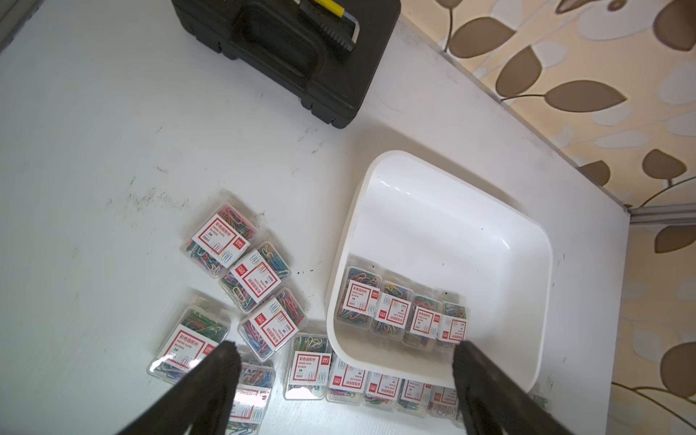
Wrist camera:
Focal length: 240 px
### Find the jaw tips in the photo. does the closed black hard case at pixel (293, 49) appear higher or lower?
higher

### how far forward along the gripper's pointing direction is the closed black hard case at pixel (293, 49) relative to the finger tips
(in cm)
29.4 cm

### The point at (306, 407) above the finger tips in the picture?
no

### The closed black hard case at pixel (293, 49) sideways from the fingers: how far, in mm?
left: 66 mm

